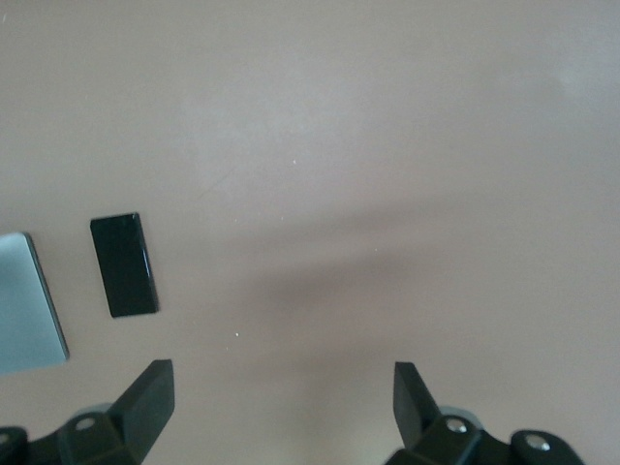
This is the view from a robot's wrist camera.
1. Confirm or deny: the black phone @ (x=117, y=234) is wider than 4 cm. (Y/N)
Y.
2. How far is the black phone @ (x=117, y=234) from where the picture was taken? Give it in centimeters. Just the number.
55.6
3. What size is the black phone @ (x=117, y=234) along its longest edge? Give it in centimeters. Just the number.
15.3
